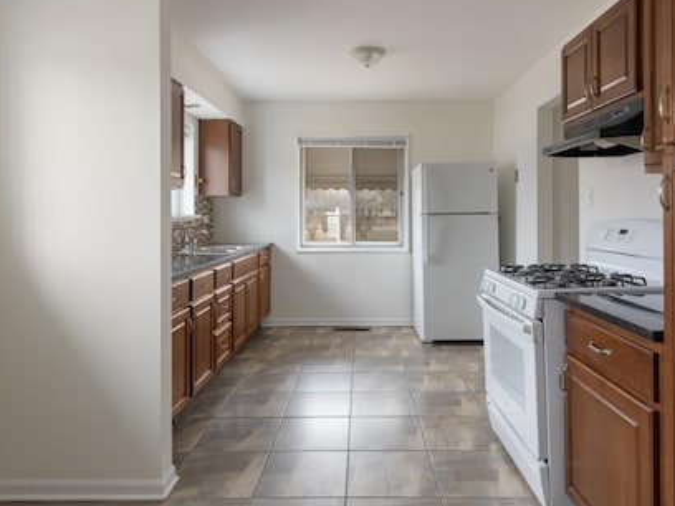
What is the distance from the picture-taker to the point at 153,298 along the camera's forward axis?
2349mm

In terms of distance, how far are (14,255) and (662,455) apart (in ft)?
7.98

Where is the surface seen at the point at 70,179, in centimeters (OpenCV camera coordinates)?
(-111, -31, 232)

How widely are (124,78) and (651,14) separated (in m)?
2.04

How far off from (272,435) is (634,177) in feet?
7.60

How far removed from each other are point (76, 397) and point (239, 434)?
3.13 ft

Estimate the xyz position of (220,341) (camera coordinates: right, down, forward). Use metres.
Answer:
(-0.80, 0.60, 3.87)

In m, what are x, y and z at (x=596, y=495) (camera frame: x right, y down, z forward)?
(0.87, 0.81, 1.88)

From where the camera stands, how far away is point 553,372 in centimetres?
215

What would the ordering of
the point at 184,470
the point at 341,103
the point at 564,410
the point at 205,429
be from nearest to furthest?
1. the point at 564,410
2. the point at 184,470
3. the point at 205,429
4. the point at 341,103

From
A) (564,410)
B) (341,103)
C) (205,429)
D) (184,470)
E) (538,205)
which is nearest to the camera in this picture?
(564,410)

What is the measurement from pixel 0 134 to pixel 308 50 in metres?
2.15

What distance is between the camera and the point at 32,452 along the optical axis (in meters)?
2.40

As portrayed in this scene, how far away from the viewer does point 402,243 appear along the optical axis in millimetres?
5791

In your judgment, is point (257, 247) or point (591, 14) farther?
point (257, 247)

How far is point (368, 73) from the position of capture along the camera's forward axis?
4478mm

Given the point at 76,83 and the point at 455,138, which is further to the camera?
the point at 455,138

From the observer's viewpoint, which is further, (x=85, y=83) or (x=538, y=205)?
(x=538, y=205)

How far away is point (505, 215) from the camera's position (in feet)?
17.2

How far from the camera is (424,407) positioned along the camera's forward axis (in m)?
3.40

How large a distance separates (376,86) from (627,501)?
4.03 meters

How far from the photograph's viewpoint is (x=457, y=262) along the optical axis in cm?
495

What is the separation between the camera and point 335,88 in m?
5.05
